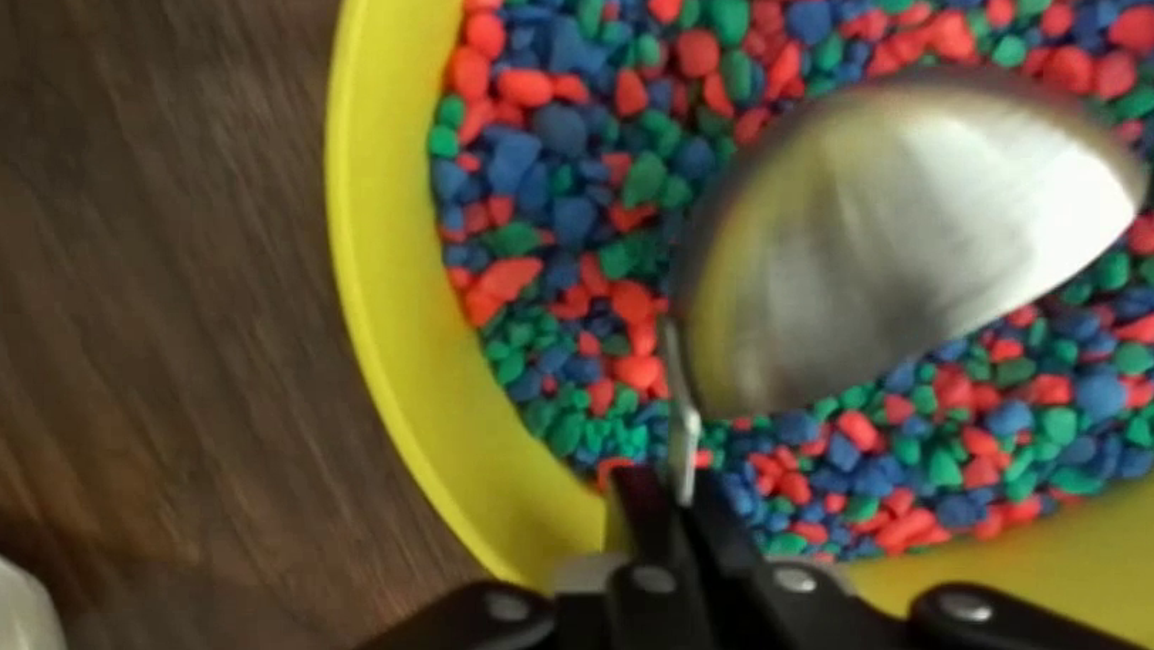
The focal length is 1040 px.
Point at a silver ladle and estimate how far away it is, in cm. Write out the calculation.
Location: (897, 241)
Edges: (789, 114), (924, 354)
Apparent size = sqrt((924 - 789)**2 + (354 - 114)**2) = 275 px
True size ~ 3.5 cm
Depth = focal length * true size / apparent size = 1040 * 3.5 / 275 = 13.2 cm
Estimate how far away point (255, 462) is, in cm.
23.1
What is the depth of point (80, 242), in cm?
21.4
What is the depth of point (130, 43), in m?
0.20
